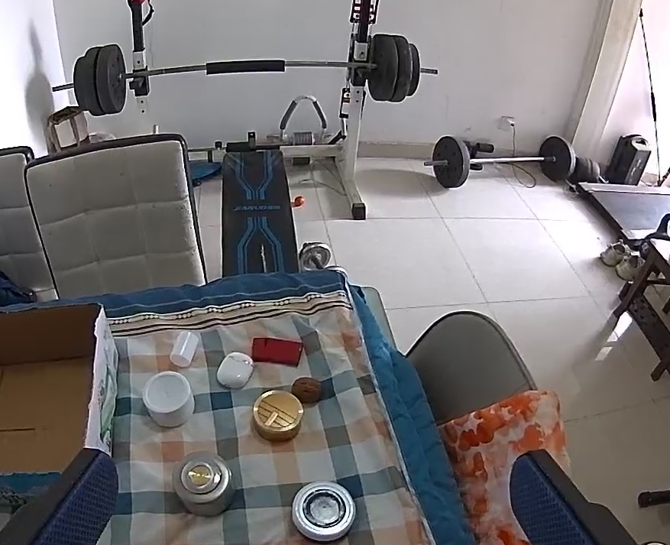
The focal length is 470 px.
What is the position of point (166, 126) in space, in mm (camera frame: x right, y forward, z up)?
(-881, 2312, 790)

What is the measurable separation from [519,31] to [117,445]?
8.934 ft

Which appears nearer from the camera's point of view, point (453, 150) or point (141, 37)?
point (141, 37)

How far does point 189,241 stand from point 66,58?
1682 mm

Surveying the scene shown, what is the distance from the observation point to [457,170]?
2.414 m

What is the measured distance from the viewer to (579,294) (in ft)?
6.568

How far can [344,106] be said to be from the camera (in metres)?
2.248

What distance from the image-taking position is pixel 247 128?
95.21 inches

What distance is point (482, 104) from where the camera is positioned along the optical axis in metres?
2.604

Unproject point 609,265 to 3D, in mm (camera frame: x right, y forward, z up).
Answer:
(1443, 2186, 67)

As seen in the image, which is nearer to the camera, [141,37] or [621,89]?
[141,37]

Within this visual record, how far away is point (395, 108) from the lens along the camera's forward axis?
8.381 feet

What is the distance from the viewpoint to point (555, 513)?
0.083 meters

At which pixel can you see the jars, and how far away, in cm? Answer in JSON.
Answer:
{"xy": [203, 484], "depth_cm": 48.0}

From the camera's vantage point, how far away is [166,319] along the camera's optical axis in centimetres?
70.6

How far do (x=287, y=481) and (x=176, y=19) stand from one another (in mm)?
2196

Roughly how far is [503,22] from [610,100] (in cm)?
92.8

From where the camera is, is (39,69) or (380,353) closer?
(380,353)
